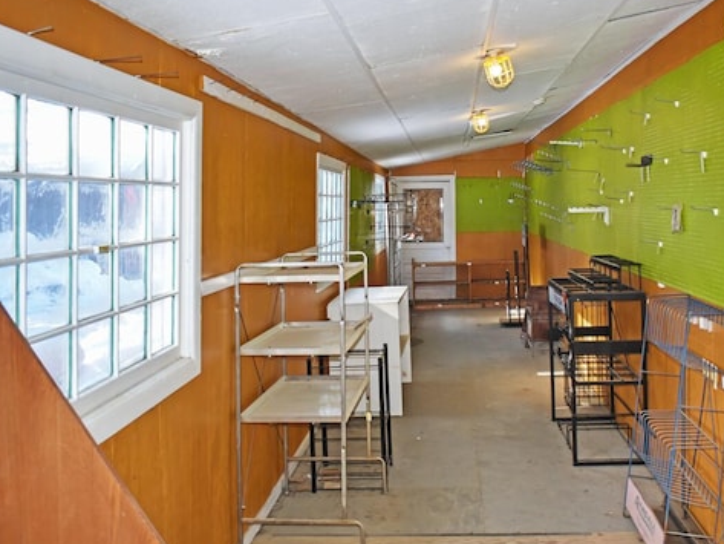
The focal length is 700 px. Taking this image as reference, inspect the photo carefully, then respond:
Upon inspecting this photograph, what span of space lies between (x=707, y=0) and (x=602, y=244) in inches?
99.5

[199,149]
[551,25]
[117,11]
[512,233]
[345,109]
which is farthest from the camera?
[512,233]

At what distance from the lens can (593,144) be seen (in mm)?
5683

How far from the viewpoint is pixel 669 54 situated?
3.67 meters

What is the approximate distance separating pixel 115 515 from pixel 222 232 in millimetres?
1885

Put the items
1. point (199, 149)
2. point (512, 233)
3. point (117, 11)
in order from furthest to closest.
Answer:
point (512, 233), point (199, 149), point (117, 11)

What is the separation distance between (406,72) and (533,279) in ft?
21.2

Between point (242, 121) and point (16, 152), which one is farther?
point (242, 121)

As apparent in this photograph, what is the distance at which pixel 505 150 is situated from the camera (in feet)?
36.2

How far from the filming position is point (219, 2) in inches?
82.2

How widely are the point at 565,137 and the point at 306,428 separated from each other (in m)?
4.02

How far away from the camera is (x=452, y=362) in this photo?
7.04 m

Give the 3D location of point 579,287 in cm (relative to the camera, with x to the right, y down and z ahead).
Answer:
(146, 10, 461)

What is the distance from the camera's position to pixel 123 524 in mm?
1304

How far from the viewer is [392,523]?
137 inches

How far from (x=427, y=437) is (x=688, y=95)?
9.03 ft

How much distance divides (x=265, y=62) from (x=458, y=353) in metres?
5.06

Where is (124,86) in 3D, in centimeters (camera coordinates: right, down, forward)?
(-70, -55, 211)

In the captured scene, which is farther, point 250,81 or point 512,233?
point 512,233

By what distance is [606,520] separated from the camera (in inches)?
134

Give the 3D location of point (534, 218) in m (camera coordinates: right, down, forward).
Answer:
(2.43, -0.75, 9.68)

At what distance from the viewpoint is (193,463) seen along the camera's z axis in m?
2.71

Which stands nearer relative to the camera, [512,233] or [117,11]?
[117,11]
